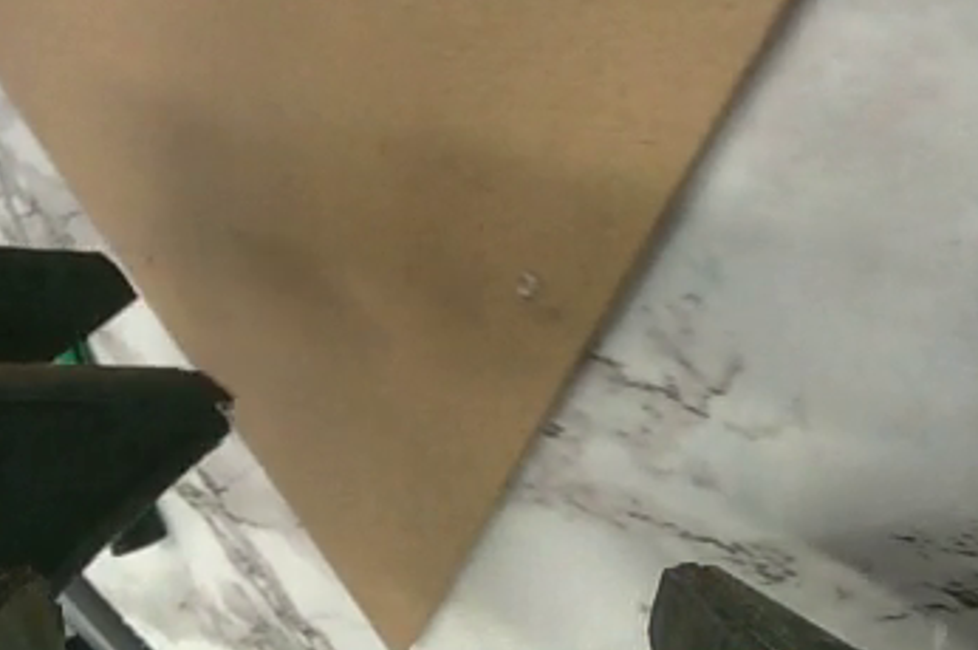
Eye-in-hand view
<question>would 60 mm of forward travel leave the gripper short of the brown board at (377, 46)</question>
<answer>yes</answer>
